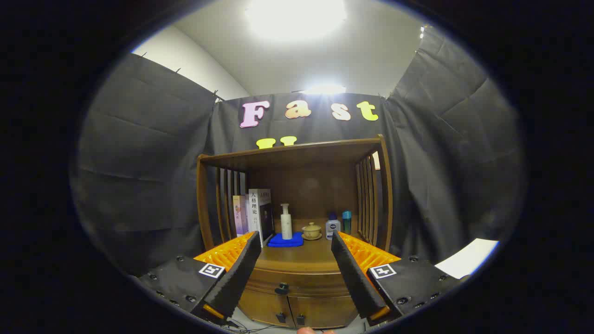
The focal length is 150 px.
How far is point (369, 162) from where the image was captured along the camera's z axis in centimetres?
48.2

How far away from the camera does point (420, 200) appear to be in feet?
2.588

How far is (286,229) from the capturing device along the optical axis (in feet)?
1.909

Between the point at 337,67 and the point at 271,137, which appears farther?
the point at 337,67

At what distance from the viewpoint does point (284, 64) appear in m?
1.941

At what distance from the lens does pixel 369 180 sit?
47.3 cm

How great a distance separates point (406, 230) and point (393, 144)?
0.869 metres

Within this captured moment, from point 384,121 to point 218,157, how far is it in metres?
1.530

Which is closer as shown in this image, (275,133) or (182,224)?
(182,224)

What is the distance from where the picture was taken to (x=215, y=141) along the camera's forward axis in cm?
114.4

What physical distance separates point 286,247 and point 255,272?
194 millimetres

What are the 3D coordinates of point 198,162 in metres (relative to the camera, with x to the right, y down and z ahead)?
(-0.335, -0.042, 0.414)

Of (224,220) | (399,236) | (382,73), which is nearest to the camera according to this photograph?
(224,220)

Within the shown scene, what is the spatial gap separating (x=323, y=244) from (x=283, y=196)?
31.3cm

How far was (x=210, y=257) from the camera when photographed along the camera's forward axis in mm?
79

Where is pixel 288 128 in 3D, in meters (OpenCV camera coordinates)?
(-0.112, -0.457, 1.291)

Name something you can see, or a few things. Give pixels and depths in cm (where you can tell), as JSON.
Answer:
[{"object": "folded blue cloth", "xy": [281, 242], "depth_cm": 52.2}, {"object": "dark pull handle", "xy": [281, 289]}, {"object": "countertop", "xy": [301, 257], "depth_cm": 42.2}, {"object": "saucer", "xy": [312, 237], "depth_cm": 57.2}, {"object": "teal bottle", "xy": [346, 221], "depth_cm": 56.1}]

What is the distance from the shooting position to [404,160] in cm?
102.6
